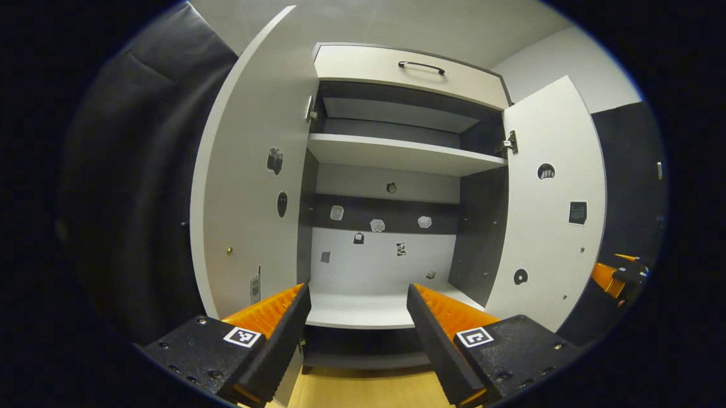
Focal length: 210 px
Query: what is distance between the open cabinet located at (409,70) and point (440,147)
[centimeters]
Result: Around 21 cm.
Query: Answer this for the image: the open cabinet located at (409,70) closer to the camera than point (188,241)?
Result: Yes.
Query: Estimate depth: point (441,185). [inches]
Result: Around 25 in.
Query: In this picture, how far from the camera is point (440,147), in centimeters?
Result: Around 40 cm.
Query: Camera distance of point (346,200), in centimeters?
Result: Around 63 cm.
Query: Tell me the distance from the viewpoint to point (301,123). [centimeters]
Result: Around 31 cm.
